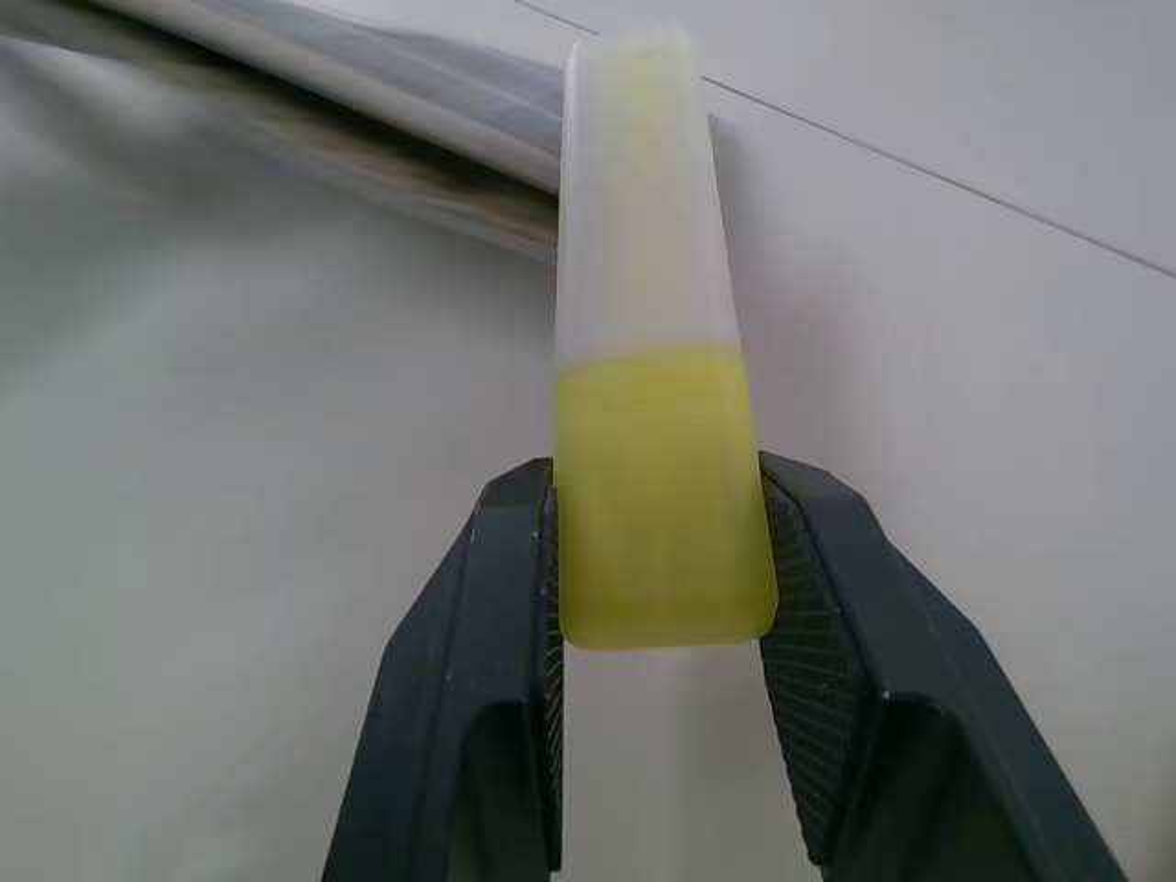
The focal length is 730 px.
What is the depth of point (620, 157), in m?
0.12
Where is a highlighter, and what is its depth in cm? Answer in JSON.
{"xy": [645, 348], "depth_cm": 9.5}
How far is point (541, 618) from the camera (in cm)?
6.5
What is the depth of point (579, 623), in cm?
8.1
